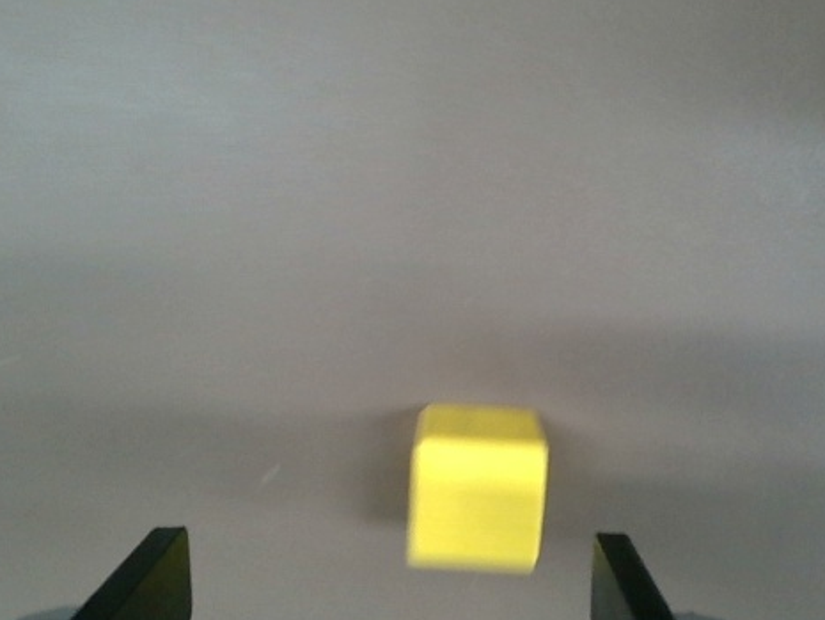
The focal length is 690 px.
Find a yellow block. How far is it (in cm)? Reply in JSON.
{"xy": [478, 485], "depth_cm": 25.5}
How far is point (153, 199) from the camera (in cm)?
28.6
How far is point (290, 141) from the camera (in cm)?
28.1
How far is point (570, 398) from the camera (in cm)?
29.2
